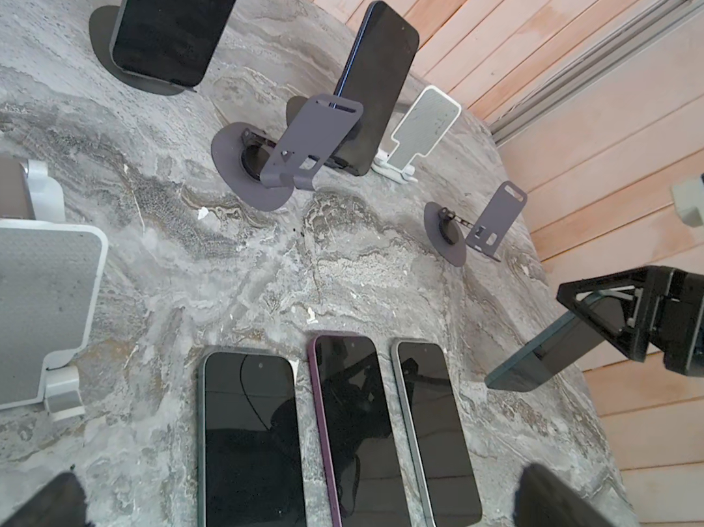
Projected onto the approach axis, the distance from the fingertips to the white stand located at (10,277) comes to 9.5 cm.
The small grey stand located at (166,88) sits 33.9 cm from the gripper's fingertips.
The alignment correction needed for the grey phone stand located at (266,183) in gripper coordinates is 2.2 cm to the left and 3.0 cm down.
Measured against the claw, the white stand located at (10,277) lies left.
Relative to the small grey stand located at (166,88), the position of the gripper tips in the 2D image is lower.
